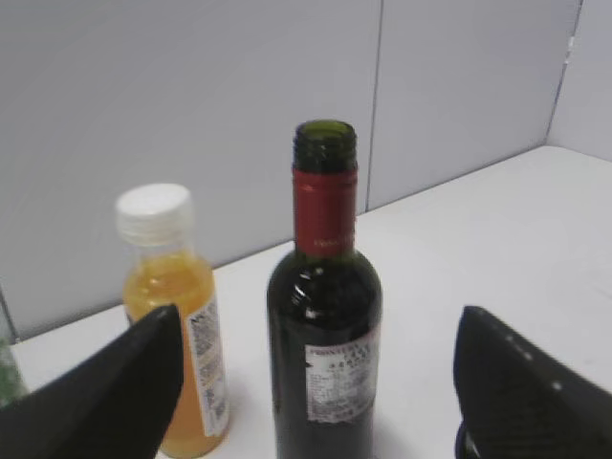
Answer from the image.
To put the orange juice bottle seen at (168, 274) on the opposite side of the wine bottle seen at (323, 289) in the camera's view, should it be moved left or right?
right
If the wine bottle seen at (323, 289) drifted to the right in the image and the orange juice bottle seen at (168, 274) didn't move, would the two get closer horizontally?
no
